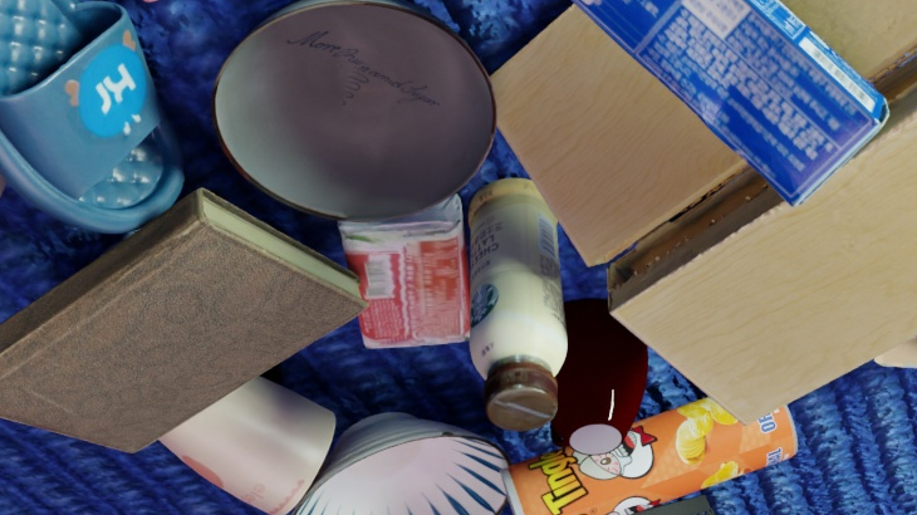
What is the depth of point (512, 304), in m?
0.649
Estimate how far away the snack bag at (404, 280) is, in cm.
74.8
